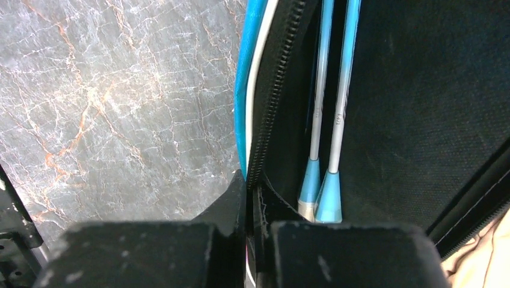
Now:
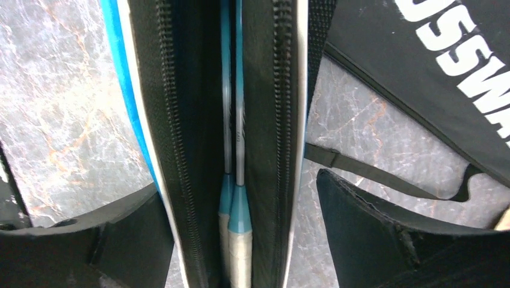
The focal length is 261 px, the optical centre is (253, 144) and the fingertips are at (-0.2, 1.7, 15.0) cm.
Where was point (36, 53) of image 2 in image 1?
[17, 49]
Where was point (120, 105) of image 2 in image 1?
[115, 100]
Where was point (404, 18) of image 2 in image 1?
out of view
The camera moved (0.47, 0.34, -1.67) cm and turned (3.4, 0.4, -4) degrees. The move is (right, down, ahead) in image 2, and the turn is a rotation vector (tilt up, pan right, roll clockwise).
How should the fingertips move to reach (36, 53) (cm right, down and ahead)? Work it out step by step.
Match in image 1: (17, 49)
Lens distortion: small
Without the rotation = (17, 49) rotated by (-3.4, -0.4, 4) degrees = (25, 50)
Disparity in x = 25 - 36 = -11 px
Pixels from centre = 25 - 253 = -228 px
Depth = (focal length * move right - pixels from centre * move ahead) / disparity = (261 * 0.47 - (-228) * (-1.67)) / (-11) = (122.67 - 380.76) / (-11) = -258.09 / (-11) = 23.5 cm
Right of the camera ~ -19.7 cm
Down from the camera ~ -8.4 cm
Offset = (right, down, depth) - fingertips = (-19.7, -8.4, 23.5) - (-0.2, 1.7, 15.0) = (-19.5, -10.1, 8.5) cm
Between the fingers? no
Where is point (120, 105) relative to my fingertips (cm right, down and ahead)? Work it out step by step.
Match in image 1: (115, 100)
Lens distortion: small
Without the rotation = (115, 100) rotated by (-3.4, -0.4, 4) degrees = (117, 106)
Disparity in x = 117 - 120 = -3 px, too small to triangulate
Estimated depth ~ 25.7 cm
Right of the camera = (x - centre x) * depth / focal length = (120 - 253) * 25.7 / 261 = -13.1 cm
Down from the camera = (y - centre y) * depth / focal length = (105 - 144) * 25.7 / 261 = -3.8 cm
Offset = (right, down, depth) - fingertips = (-13.1, -3.8, 25.7) - (-0.2, 1.7, 15.0) = (-12.9, -5.5, 10.7) cm
Between the fingers? no
